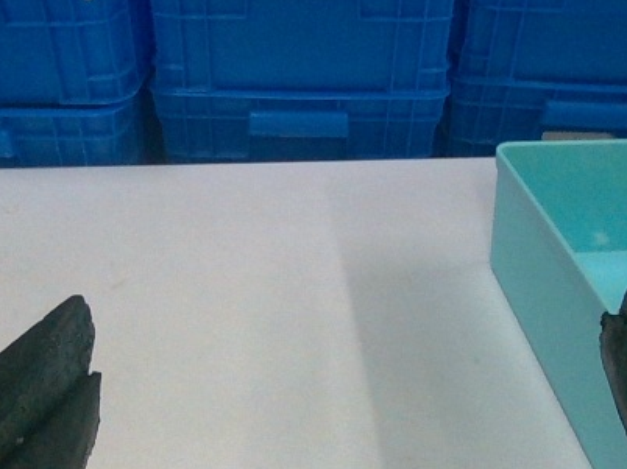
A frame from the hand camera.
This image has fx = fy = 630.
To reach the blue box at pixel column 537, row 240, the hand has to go right.
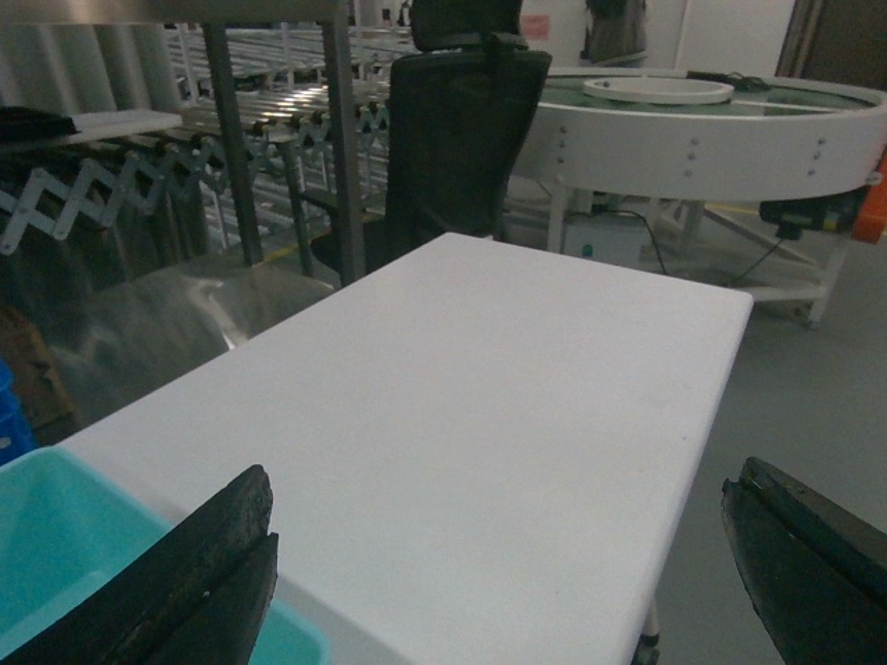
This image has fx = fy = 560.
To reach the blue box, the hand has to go left.
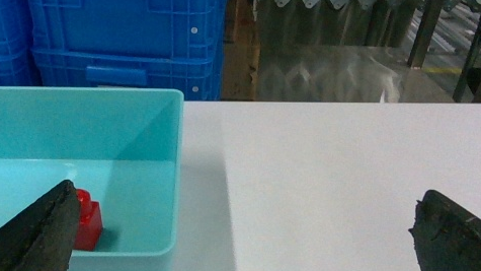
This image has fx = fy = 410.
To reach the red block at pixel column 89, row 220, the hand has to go left.
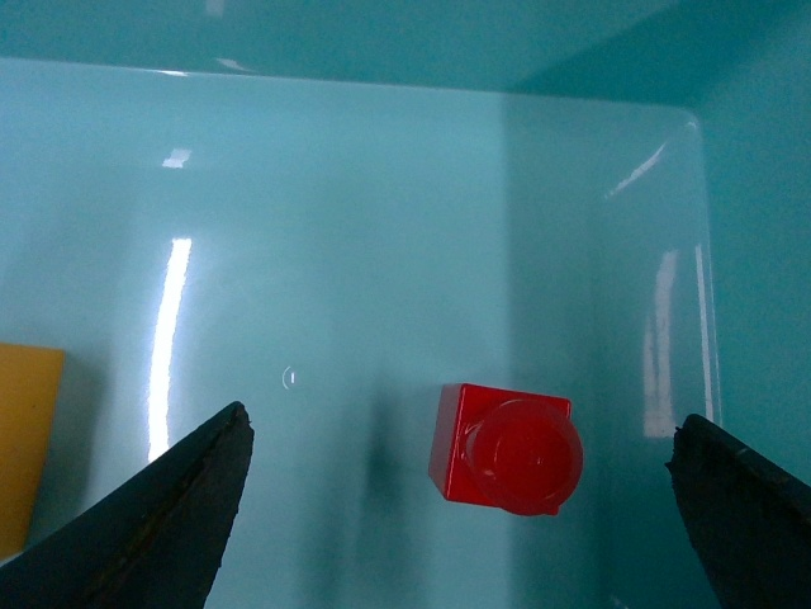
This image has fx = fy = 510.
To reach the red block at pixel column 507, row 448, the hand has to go right.
